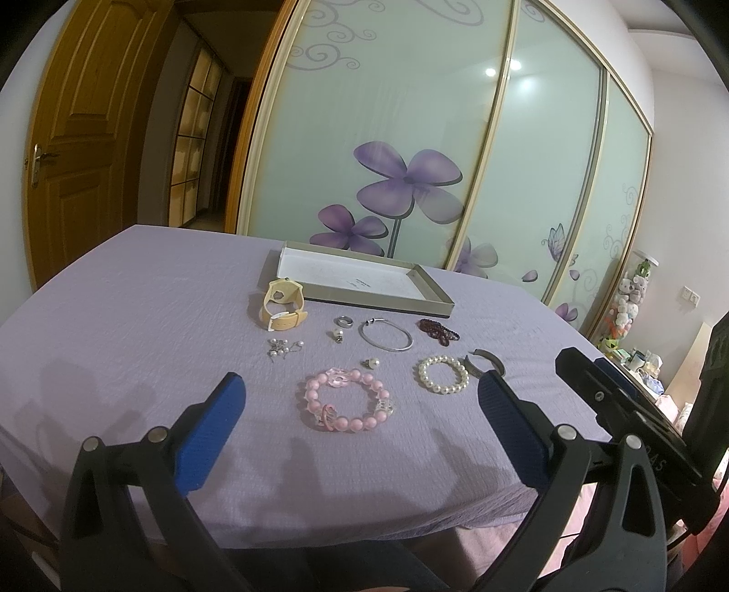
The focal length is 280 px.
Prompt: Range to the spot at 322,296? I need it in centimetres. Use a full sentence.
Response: The spot at 322,296 has a depth from the camera of 40.8 centimetres.

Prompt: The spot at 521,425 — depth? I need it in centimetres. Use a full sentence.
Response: In camera coordinates, the spot at 521,425 has a depth of 7.4 centimetres.

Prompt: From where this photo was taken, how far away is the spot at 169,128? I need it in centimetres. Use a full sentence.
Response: From where the picture was taken, the spot at 169,128 is about 159.6 centimetres away.

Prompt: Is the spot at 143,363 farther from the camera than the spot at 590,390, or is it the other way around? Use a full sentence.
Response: Between the spot at 143,363 and the spot at 590,390, the object deeper in the scene is the spot at 143,363.

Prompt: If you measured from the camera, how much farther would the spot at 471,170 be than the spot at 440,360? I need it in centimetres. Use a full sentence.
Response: Taking the spot at 440,360 as the reference, the spot at 471,170 is farther away by 61.6 centimetres.

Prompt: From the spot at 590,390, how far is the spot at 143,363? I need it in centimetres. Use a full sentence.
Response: Taking depth into account, the spot at 590,390 and the spot at 143,363 are 34.8 centimetres apart.

